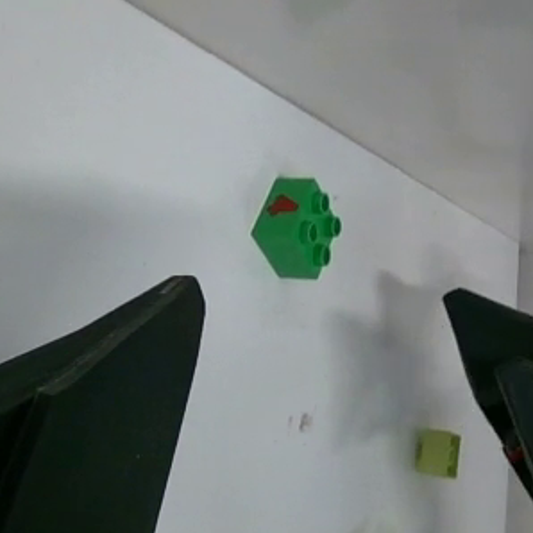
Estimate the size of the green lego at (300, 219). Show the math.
Actual span ≈ 4.5 cm
Edges: (280, 276), (314, 180)
Span in pixels = √((314 − 280)² + (276 − 180)²) = 102 px
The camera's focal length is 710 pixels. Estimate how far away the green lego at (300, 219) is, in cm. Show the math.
Distance from the camera = focal length × actual span ÷ span in pixels = 710 × 4.5 ÷ 102 = 31.3 cm
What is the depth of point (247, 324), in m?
0.286
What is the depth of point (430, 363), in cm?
52.1
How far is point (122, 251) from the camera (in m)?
0.218
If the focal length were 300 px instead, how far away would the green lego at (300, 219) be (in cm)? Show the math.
Distance from the camera = focal length × actual span ÷ span in pixels = 300 × 4.5 ÷ 102 = 13.2 cm
